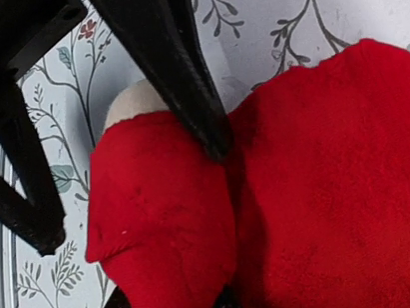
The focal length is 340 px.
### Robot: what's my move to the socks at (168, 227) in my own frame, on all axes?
Left 0.1 in, up 1.1 in and forward 0.0 in

